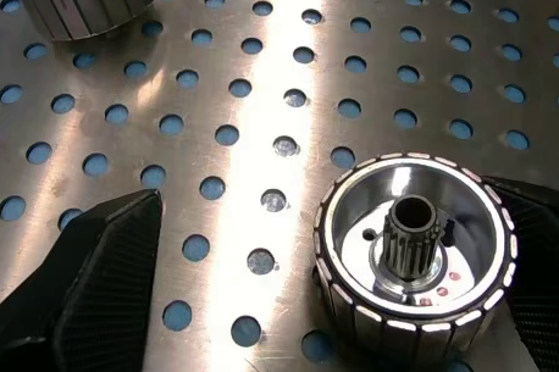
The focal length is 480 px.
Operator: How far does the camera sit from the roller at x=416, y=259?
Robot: 3.5 inches
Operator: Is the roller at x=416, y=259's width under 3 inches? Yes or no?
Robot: yes
